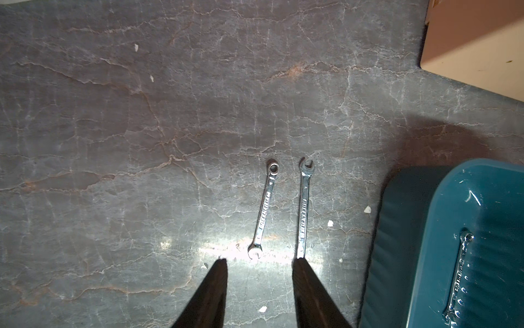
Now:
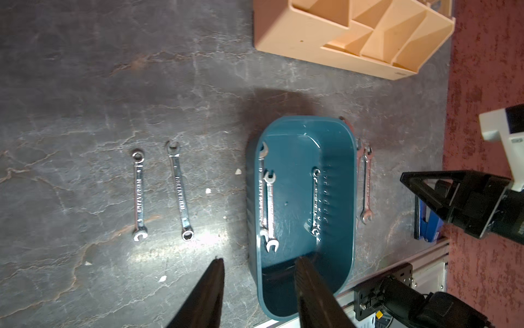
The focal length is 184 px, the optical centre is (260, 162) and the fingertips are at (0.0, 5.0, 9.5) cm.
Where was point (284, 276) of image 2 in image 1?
out of view
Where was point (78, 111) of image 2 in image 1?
[234, 111]
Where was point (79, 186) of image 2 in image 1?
[217, 186]
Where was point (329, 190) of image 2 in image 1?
[487, 267]
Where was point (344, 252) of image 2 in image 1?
out of view
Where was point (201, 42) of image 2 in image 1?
[361, 55]
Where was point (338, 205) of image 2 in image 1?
[500, 292]
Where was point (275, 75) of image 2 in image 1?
[436, 101]
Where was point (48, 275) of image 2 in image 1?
[172, 266]
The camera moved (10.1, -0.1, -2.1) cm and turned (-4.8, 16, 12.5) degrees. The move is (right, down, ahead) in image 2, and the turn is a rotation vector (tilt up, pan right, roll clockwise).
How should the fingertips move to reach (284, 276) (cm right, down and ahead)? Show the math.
Match in image 1: out of view, so can't triangulate
Depth ≈ 30.2 cm
Right of the camera ≈ 3.9 cm
Down from the camera ≈ 17.5 cm
From the fingertips = (right, down, depth) − fingertips = (3.9, 17.5, 30.2) − (0.0, 5.0, 9.5) = (3.9, 12.5, 20.7) cm
If I closed now, would that point be between the fingertips? no
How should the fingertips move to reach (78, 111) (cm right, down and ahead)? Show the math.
Match in image 1: (234, 111)
Lens distortion: small
Without the rotation = (234, 111) rotated by (4.8, -16, -12.5) degrees = (163, 102)
Disparity in x = 163 − 78 = 85 px
Pixels from centre = 163 − 260 = -97 px
Depth = (focal length × move right − pixels from centre × move ahead) / disparity = (184 × 10.1 − (-97) × (-2.1)) / 85 = (1858.4 − 203.7) / 85 = 1654.7 / 85 = 19.5 cm
Right of the camera ≈ -19.4 cm
Down from the camera ≈ -5.1 cm
From the fingertips = (right, down, depth) − fingertips = (-19.4, -5.1, 19.5) − (0.0, 5.0, 9.5) = (-19.4, -10.1, 10.0) cm
If I closed now, would that point be between the fingertips? no
